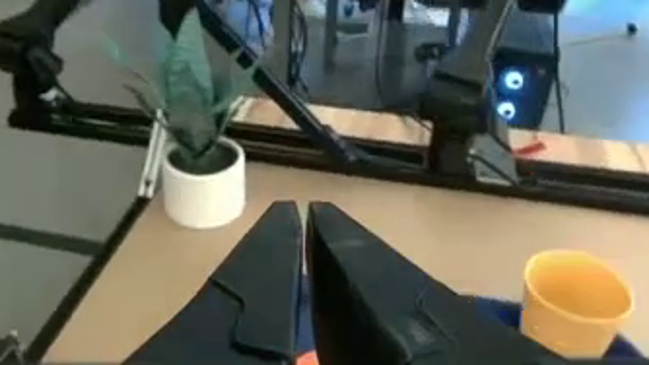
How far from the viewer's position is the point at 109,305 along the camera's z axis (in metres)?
0.743

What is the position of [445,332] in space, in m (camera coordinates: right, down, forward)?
(0.012, 0.015, 0.067)

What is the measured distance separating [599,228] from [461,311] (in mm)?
952

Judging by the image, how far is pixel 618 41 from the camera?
4.090m

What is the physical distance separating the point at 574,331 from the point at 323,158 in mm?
533

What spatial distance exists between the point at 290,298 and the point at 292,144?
1.048m

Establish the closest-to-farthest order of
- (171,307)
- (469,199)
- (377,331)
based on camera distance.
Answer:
1. (377,331)
2. (171,307)
3. (469,199)

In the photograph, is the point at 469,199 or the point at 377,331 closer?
the point at 377,331

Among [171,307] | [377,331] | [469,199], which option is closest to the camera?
[377,331]

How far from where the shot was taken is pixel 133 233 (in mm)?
870

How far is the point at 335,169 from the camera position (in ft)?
3.462

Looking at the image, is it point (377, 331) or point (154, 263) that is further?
point (154, 263)

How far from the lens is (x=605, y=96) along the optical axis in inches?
134.22

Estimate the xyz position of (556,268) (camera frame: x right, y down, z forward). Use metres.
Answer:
(0.246, 0.091, 0.713)

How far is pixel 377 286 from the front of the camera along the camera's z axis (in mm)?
77

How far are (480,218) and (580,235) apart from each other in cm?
13.3

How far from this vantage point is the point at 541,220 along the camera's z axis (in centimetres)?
95.9

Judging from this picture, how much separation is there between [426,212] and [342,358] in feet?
2.911

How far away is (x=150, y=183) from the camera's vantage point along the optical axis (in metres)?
0.965

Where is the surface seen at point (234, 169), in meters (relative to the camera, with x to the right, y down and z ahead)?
(-0.127, -0.018, 0.872)

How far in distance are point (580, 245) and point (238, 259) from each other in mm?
902

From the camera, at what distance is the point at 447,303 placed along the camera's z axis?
0.073 m
